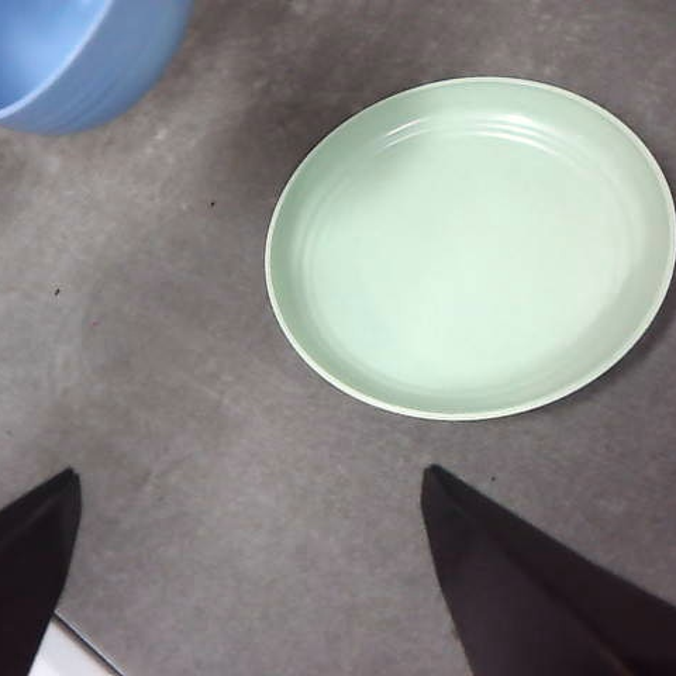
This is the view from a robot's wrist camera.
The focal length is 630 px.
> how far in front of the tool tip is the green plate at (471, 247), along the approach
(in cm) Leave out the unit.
23.4
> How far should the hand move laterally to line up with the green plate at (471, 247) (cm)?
11.9 right
